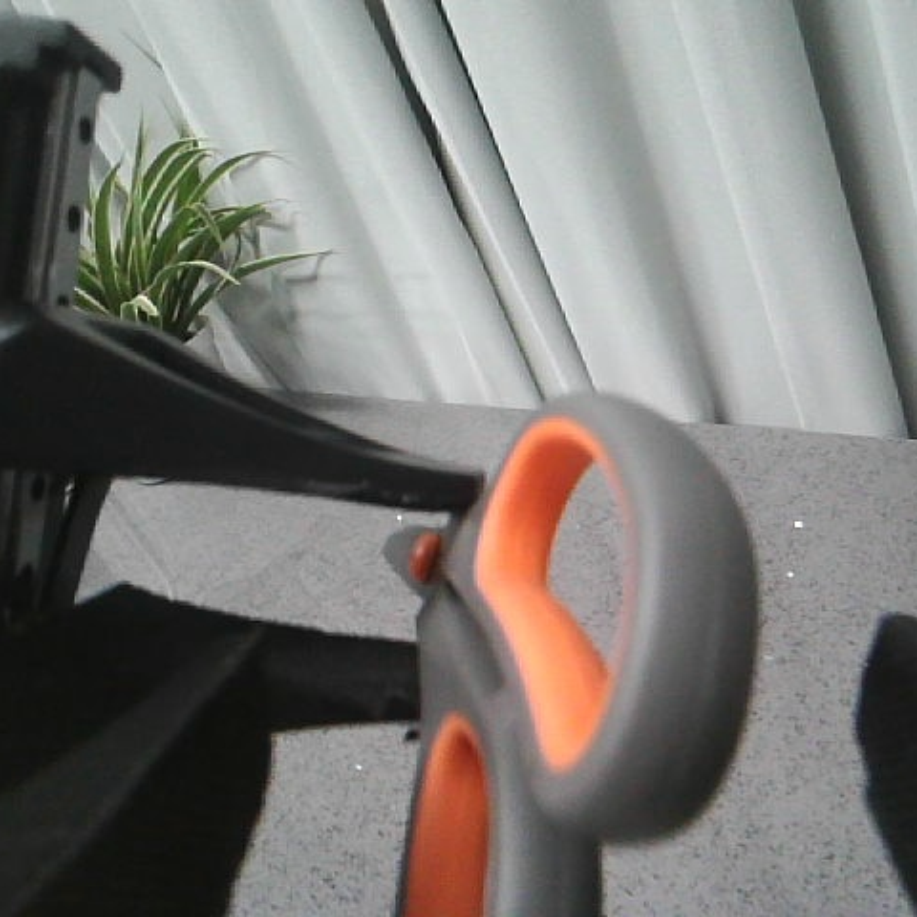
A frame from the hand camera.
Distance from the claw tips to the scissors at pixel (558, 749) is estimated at 3.8 centimeters.
